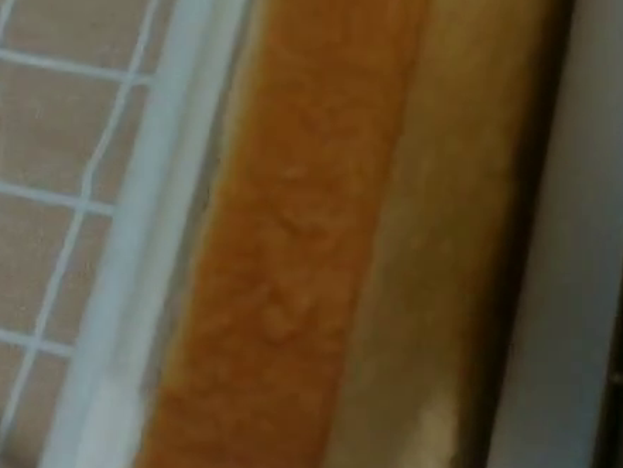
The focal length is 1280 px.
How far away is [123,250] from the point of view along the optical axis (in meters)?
0.164

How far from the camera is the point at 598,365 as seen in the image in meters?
0.150

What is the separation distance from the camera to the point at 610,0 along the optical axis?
0.533 feet

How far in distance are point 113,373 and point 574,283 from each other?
0.187 ft

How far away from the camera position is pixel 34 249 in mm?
368

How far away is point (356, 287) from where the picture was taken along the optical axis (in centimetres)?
10.7

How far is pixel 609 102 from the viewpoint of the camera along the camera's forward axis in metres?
0.159

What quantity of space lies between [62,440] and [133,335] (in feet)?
0.049

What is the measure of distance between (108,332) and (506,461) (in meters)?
0.051

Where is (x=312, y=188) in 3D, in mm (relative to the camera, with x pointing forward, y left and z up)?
(110, 0, 4)

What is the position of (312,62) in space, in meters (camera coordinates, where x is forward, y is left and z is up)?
(0.113, 0.000, 0.015)

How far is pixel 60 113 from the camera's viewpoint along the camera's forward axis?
376 millimetres

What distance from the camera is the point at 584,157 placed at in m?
0.158

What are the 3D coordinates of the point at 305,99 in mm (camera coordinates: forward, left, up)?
(112, 0, 12)

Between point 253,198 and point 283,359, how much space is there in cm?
1.4

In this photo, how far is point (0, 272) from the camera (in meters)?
0.370
